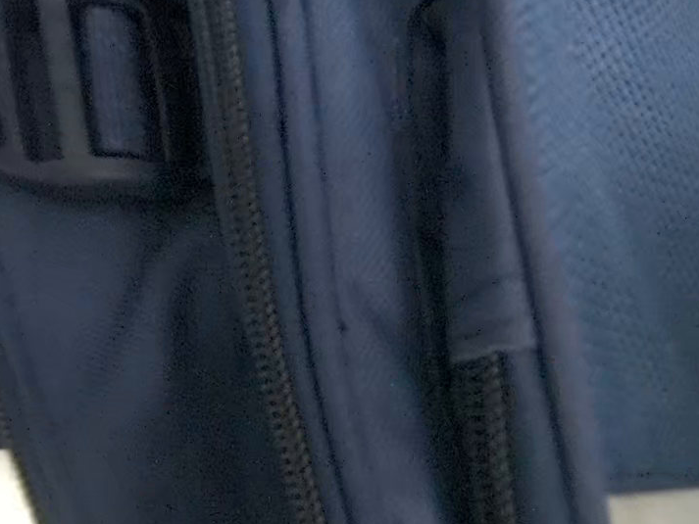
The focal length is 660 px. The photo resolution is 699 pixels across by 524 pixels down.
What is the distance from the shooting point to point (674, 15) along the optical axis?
0.426ft

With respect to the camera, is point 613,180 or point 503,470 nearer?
point 503,470

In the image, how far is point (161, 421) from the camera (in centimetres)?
11.0

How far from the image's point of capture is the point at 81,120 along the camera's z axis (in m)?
0.111

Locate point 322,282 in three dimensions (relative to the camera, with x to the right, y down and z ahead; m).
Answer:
(-0.004, 0.003, 0.091)

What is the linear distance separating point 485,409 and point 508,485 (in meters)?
0.010

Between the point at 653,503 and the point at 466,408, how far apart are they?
0.037 m

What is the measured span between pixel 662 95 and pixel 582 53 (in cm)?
2.4

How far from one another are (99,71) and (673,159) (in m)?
0.100

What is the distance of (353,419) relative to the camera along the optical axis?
0.290ft

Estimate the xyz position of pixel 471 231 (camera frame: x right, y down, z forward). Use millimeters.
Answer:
(17, -3, 95)

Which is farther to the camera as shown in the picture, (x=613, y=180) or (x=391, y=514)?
(x=613, y=180)

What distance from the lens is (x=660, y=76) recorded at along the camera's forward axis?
0.407 ft

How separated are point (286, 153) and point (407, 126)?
0.068ft

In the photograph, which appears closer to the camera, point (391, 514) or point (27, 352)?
point (391, 514)

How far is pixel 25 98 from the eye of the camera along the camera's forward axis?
0.110m

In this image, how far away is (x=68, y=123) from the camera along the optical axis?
0.362ft

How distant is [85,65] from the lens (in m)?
0.114

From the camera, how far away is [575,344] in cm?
8.9

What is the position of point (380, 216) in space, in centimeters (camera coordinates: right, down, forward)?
(0.4, -0.5, 9.8)
